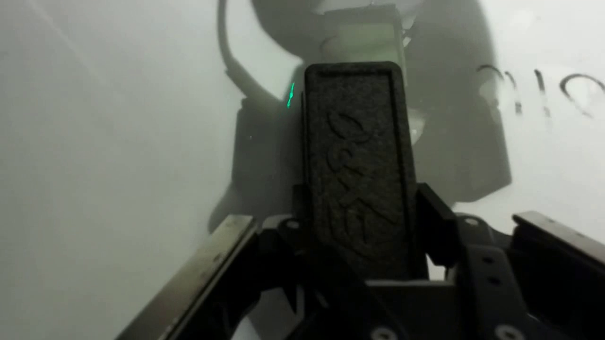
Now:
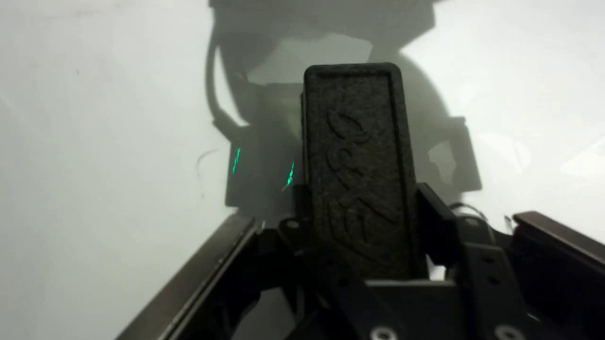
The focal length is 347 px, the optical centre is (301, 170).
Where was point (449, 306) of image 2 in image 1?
on the gripper
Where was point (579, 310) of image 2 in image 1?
on the gripper
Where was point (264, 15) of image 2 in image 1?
out of view
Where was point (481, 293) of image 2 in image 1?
on the gripper
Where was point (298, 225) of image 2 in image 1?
on the gripper
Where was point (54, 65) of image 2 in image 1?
out of view
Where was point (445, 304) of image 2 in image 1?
on the gripper
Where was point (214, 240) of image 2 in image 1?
on the gripper
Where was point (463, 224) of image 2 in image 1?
on the gripper
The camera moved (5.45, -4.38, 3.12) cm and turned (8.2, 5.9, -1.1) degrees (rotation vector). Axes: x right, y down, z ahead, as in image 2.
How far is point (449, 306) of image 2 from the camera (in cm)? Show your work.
Same point in image 1: it moves with the camera, so can't triangulate
Depth by eye ≈ 8.8 cm
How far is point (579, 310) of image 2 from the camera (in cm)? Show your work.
Same point in image 1: it moves with the camera, so can't triangulate
Depth by eye ≈ 9.9 cm
